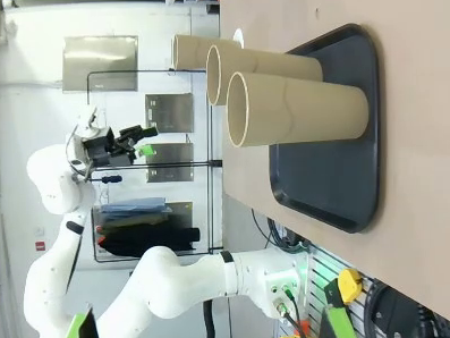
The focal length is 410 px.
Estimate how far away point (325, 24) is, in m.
0.54
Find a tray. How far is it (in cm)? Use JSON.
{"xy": [328, 179], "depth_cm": 57.2}
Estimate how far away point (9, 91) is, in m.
3.93
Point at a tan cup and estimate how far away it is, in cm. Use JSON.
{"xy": [272, 109], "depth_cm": 42.4}
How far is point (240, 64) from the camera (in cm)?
52.3
